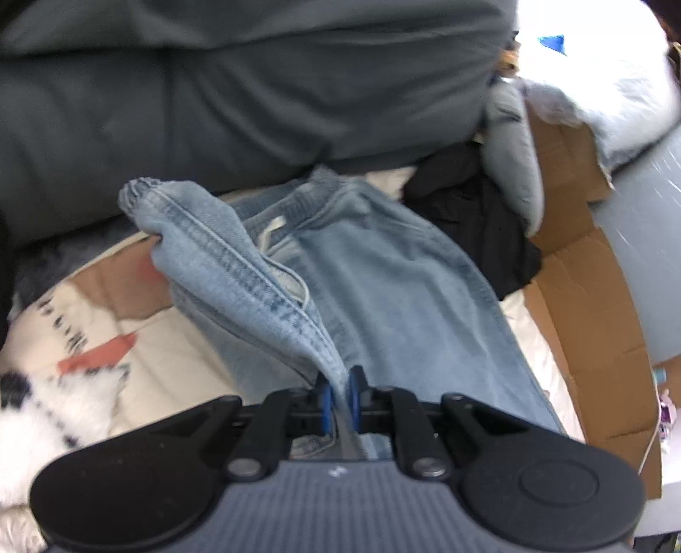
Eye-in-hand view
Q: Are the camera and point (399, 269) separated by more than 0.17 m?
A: yep
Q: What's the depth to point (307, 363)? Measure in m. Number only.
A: 0.137
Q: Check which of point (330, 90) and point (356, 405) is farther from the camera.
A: point (330, 90)
